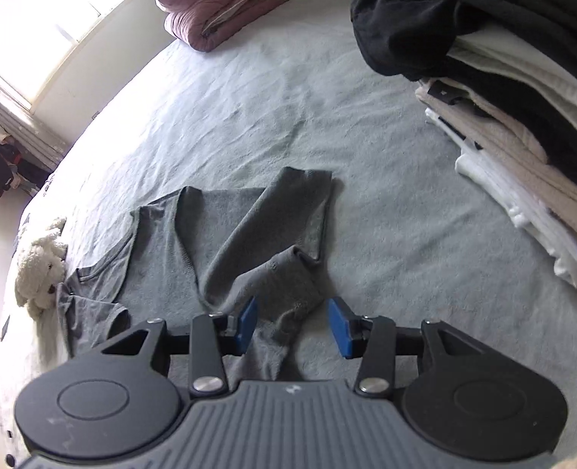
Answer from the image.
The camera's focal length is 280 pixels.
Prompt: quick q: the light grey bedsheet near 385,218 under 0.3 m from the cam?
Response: yes

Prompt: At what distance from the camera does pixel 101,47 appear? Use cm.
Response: 151.2 cm

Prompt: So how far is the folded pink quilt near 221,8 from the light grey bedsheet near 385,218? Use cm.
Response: 73.0 cm

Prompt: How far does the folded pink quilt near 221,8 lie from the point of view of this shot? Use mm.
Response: 560 mm

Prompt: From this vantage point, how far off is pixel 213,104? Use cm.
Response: 42.0 cm

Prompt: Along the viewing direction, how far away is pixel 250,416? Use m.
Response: 0.048 m

